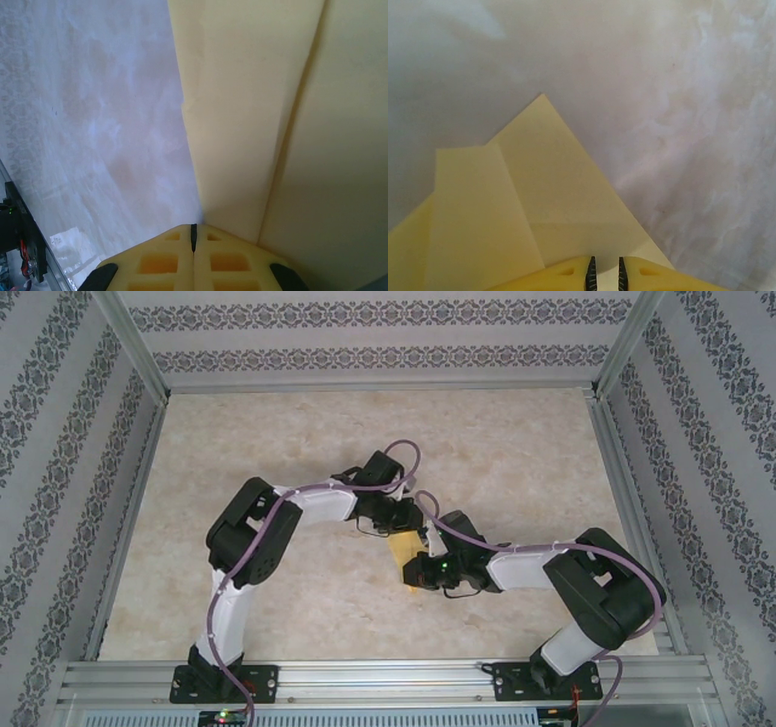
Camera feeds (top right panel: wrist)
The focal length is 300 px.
Question: How big a vertical shift, in the gripper's own frame, aims the gripper at the sheet at (520, 204)? A rough figure will do. Say it as you would aloud.
Answer: three centimetres up

Question: The sheet at (520, 204), left or right of the fingertips, and how much? A rough figure will do. Say it as you would aloud.
Answer: two centimetres to the left

Question: Estimate how far from the lens the sheet at (520, 204) is. A rough figure will do. Say it as you would aloud.
Answer: eight centimetres

